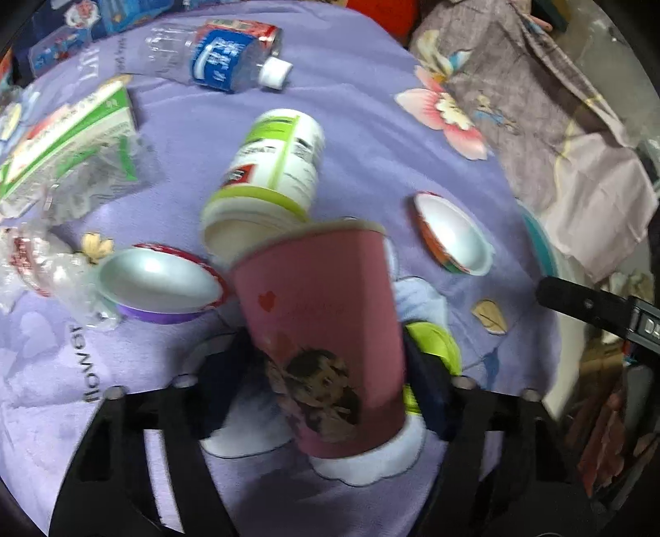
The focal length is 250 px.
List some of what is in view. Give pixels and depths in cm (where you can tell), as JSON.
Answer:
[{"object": "purple flowered cloth", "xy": [351, 124], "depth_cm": 20.4}, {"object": "white-and-green plastic bottle", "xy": [274, 159], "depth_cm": 10.9}, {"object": "pink printed paper cup", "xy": [326, 331], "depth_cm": 7.8}, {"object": "blue-labelled clear water bottle", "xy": [219, 58]}]

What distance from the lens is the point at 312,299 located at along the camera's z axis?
7.9cm

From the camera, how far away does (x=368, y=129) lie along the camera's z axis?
0.207 metres

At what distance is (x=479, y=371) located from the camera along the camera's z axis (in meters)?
0.147

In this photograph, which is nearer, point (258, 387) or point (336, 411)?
point (336, 411)

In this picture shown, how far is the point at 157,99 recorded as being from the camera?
0.542ft

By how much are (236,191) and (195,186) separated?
0.072 meters

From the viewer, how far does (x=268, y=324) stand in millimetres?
83

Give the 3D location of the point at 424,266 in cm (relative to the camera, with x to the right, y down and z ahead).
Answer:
(7.0, -0.1, 16.5)

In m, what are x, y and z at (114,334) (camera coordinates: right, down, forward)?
(-0.115, 0.037, 0.101)

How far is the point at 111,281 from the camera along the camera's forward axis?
89mm

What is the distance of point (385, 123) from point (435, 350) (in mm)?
208

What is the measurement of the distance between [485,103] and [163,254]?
2.106ft

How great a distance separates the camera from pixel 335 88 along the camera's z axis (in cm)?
22.1

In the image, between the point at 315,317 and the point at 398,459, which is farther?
the point at 398,459

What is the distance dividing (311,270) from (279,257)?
0.037 feet

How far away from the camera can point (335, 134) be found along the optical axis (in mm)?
193

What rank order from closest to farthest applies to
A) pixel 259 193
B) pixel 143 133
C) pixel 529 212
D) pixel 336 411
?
1. pixel 336 411
2. pixel 259 193
3. pixel 143 133
4. pixel 529 212
